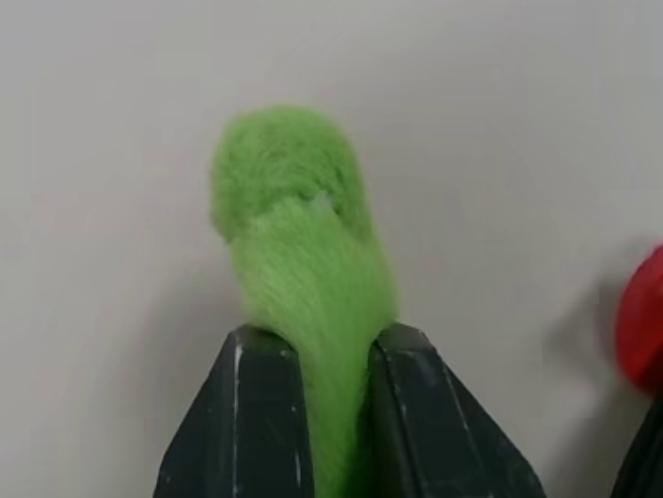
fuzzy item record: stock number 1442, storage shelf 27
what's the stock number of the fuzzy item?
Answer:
the fuzzy item's stock number is 1442.
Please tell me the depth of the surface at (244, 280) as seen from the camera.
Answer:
approx. 9.1 centimeters
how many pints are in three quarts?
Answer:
six pints
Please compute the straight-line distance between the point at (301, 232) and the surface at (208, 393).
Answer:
approx. 2.7 centimeters
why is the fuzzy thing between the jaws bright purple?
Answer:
it isn't purple, the fuzzy thing between the jaws is green.
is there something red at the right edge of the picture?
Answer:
yes, partly in view
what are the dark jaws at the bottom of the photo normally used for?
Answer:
gripping and holding things
